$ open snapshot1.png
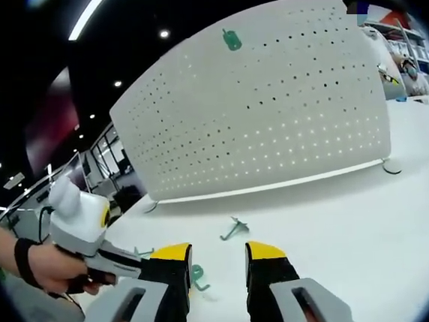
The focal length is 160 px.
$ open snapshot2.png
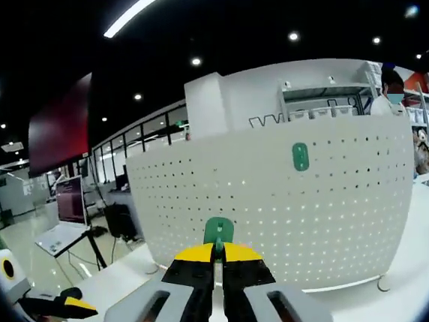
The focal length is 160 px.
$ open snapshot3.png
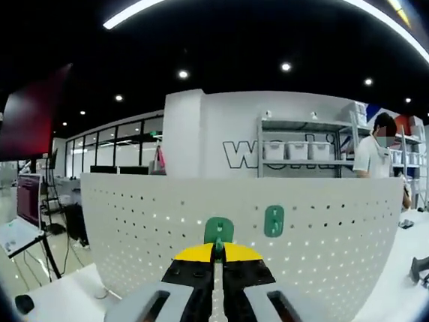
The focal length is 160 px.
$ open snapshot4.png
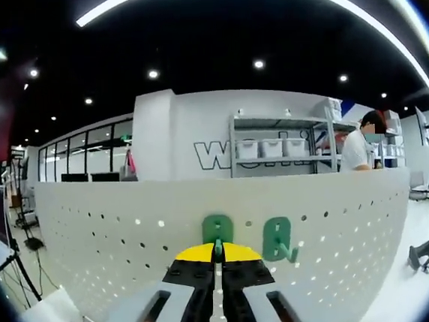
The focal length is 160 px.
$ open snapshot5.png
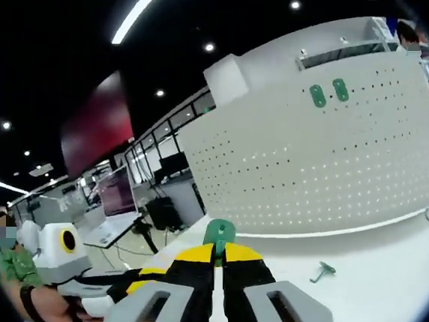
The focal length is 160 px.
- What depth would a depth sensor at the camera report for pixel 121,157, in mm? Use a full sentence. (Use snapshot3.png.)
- The depth of pixel 121,157 is 3875 millimeters.
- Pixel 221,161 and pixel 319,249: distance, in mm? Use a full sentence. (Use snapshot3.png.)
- In the real scene, pixel 221,161 and pixel 319,249 are separated by 2513 millimeters, point to point.
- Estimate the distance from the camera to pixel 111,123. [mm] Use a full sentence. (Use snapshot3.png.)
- From the lens, pixel 111,123 is about 4225 millimeters away.
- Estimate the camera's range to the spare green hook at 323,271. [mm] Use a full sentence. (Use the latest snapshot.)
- The camera's distance to the spare green hook at 323,271 comes out to 195 millimeters.
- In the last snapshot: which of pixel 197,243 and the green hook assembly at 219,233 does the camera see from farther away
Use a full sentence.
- When pixel 197,243 and the green hook assembly at 219,233 are compared by camera distance, the farther is pixel 197,243.
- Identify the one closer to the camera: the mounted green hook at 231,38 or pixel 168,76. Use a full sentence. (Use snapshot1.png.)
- Between the mounted green hook at 231,38 and pixel 168,76, the lens is nearest to the mounted green hook at 231,38.
